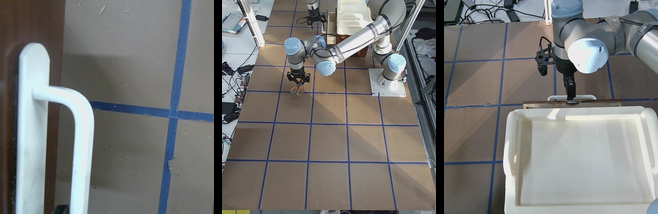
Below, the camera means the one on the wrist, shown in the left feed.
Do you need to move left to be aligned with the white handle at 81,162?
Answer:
Yes
